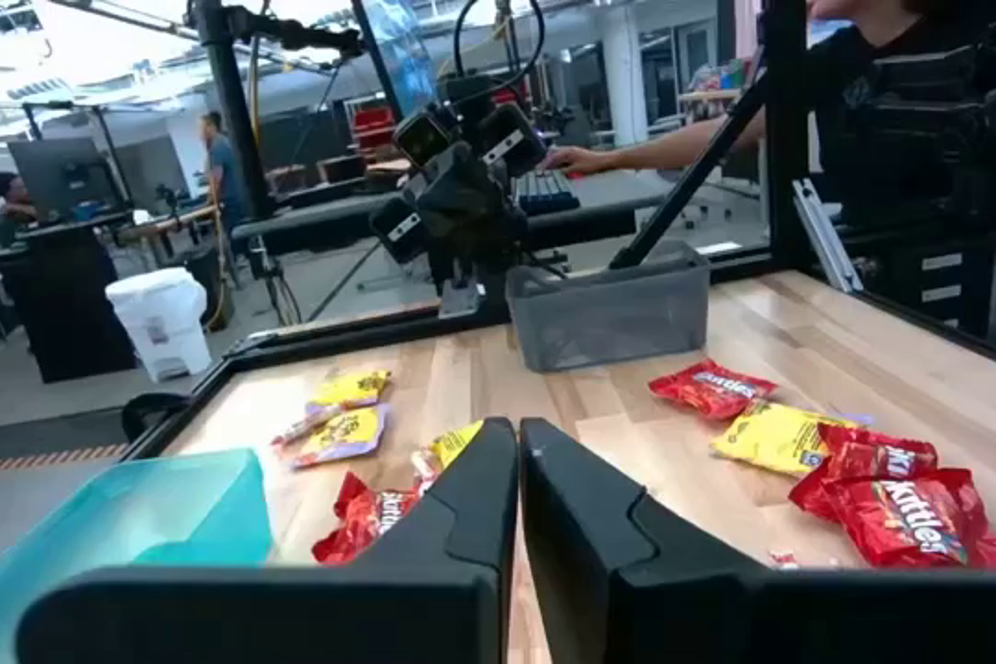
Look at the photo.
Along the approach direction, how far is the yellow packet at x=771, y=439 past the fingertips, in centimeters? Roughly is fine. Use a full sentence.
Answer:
Along where the gripper points, the separation between its tips and the yellow packet at x=771, y=439 is 25 centimeters.
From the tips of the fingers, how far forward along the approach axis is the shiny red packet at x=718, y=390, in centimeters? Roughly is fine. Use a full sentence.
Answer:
Along where the gripper points, the separation between its tips and the shiny red packet at x=718, y=390 is 34 centimeters.
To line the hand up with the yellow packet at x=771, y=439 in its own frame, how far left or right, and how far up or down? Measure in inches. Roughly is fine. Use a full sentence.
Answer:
To center the yellow packet at x=771, y=439 on the tool axis, the gripper moves 8 inches to the right and 6 inches down.
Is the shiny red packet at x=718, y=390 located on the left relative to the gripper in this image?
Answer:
no
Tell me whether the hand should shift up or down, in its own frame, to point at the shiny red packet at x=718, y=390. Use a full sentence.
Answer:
In the gripper's own frame, the vertical direction toward the shiny red packet at x=718, y=390 is down.
